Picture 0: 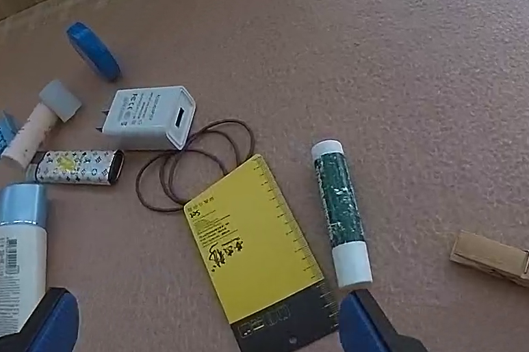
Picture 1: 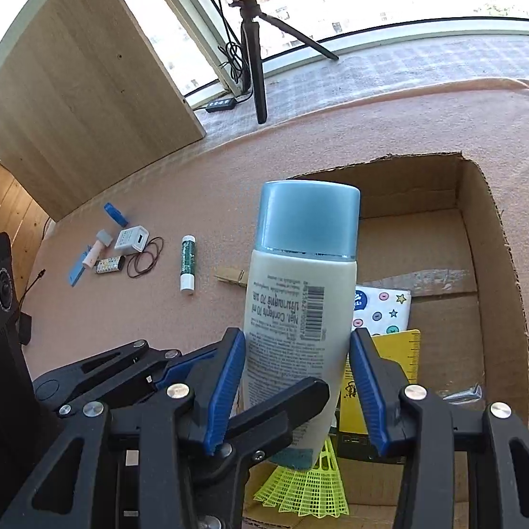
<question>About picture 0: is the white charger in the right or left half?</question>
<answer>Left.</answer>
